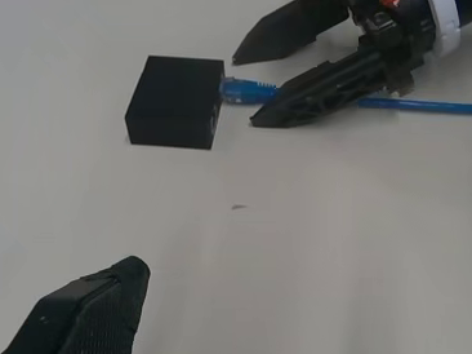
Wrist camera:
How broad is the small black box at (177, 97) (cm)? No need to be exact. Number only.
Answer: 5
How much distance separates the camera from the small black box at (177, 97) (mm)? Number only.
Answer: 264
